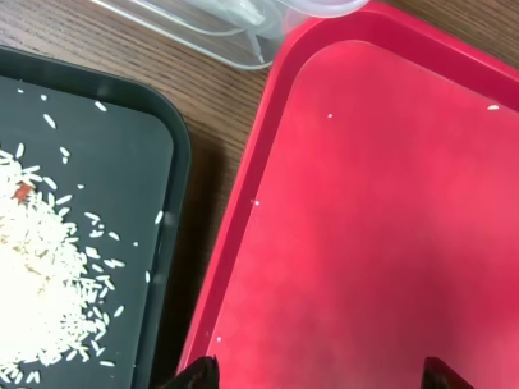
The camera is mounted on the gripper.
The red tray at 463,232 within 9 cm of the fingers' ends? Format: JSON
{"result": false}
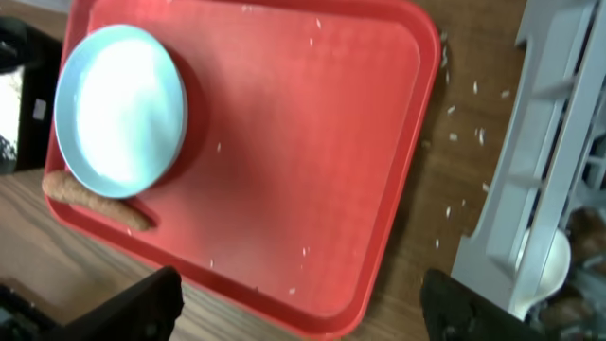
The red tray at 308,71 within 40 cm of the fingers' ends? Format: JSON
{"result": true}
